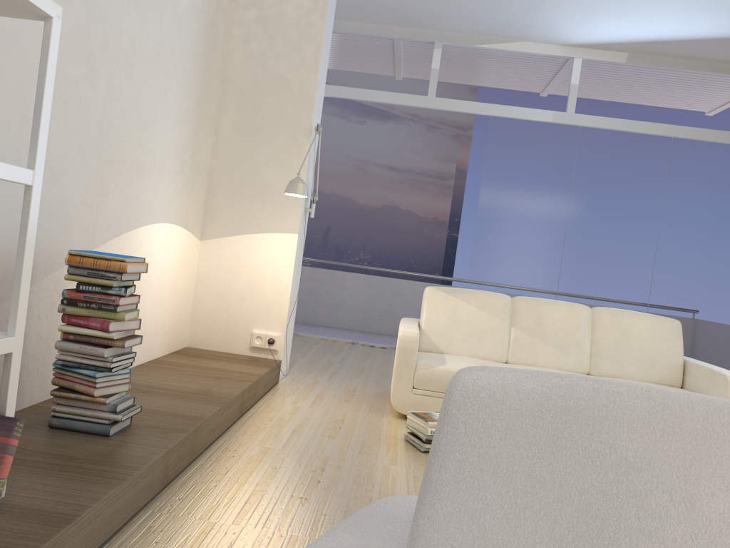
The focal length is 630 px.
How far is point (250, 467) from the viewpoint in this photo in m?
2.77

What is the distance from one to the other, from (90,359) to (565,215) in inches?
225

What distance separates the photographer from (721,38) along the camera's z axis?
20.4ft

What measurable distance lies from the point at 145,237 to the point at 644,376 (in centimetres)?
343

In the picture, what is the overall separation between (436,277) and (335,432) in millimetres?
4920

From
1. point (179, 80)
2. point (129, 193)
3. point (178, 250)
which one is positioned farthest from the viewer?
point (178, 250)

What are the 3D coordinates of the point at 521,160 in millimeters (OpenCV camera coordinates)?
(1740, -1257, 7032)

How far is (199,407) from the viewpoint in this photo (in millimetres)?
3038

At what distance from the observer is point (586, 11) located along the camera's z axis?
6.02 m

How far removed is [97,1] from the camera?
280cm

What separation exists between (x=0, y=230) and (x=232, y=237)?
2297 millimetres

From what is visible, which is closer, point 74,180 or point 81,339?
point 81,339

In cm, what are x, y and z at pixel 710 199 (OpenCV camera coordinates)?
(377, -81, 691)

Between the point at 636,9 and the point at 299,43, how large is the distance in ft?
10.9

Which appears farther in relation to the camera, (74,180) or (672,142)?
(672,142)

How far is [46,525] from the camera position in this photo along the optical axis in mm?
1672

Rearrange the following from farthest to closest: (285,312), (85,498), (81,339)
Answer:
(285,312) → (81,339) → (85,498)

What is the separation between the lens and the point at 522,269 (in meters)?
7.05

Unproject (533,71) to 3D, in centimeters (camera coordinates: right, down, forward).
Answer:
(205, -246, 768)

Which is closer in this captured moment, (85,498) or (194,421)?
(85,498)

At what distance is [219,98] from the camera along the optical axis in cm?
459

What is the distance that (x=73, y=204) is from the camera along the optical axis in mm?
2825

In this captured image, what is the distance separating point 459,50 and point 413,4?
109 cm
